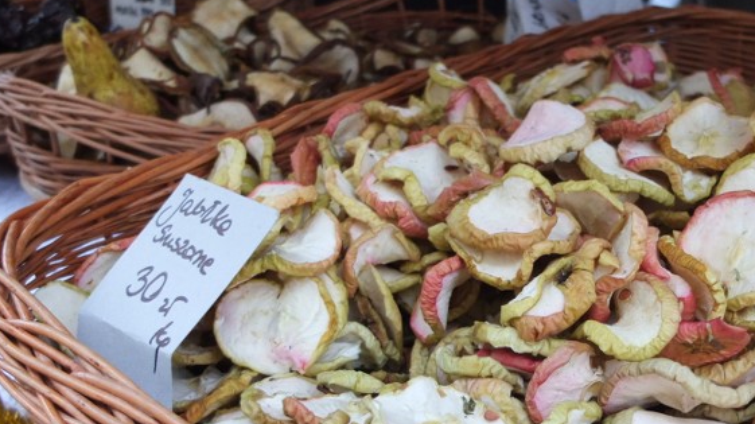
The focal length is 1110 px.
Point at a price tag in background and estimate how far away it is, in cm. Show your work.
Pixel: (171, 280)
Edges: (112, 364), (233, 194)
Span in pixels = sqrt((233 - 112)^2 + (364 - 194)^2) = 209 px
Physical span: about 8.4 cm
Depth = focal length * physical span / span in pixels = 1110 * 8.4 / 209 = 44.6 cm
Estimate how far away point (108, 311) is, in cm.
45.3
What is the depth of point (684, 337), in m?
0.423
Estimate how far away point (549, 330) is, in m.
0.424
